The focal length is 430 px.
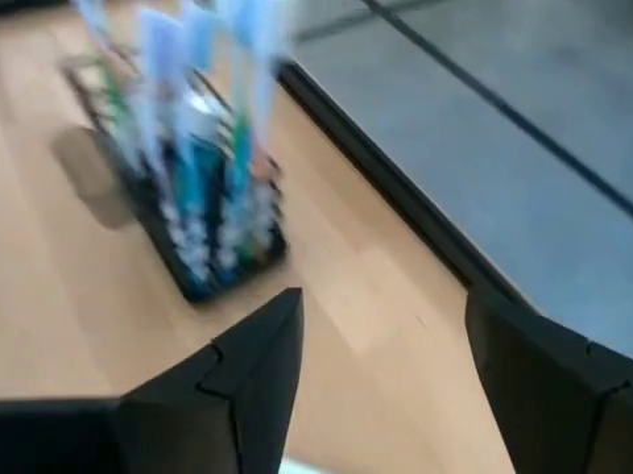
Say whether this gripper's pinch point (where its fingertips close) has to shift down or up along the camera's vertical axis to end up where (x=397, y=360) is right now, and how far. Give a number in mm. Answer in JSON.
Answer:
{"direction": "down", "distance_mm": 66}

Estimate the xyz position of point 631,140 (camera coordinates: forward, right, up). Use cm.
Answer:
(164.6, 129.7, 40.0)

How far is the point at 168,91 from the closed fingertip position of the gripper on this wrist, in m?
0.157

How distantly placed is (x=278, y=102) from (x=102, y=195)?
0.589ft

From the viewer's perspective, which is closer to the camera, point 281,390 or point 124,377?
point 281,390

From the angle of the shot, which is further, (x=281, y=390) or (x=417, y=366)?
(x=417, y=366)

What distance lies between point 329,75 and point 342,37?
28.2 cm

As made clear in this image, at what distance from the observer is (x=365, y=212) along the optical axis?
351mm

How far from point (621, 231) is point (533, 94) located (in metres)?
0.715

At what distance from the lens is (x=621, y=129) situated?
65.84 inches

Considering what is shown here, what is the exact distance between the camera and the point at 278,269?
0.321 meters

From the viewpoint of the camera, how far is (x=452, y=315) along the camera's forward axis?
305mm

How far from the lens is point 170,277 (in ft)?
1.036

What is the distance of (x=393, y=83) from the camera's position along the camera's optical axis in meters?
1.737

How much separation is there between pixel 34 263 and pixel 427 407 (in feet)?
0.951

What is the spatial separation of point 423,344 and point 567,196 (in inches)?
57.12

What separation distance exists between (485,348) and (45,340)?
292 mm

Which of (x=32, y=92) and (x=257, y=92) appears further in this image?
(x=32, y=92)

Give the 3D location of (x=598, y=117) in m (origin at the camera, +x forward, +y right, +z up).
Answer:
(1.704, 1.194, 0.506)

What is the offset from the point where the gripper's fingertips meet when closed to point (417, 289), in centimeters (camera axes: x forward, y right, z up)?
(20.7, 5.7, -2.1)

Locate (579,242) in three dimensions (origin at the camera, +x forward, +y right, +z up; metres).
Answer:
(1.355, 0.880, -0.020)

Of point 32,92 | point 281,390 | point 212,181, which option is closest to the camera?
point 281,390

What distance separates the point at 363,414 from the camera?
0.268 m

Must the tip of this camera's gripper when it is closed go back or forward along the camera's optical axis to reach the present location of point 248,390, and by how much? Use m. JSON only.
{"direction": "back", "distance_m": 0.044}

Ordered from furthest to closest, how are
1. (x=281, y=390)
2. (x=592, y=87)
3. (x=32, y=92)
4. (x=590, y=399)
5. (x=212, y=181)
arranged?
(x=592, y=87), (x=32, y=92), (x=212, y=181), (x=281, y=390), (x=590, y=399)

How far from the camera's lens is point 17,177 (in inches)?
14.16

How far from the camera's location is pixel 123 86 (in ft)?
0.958
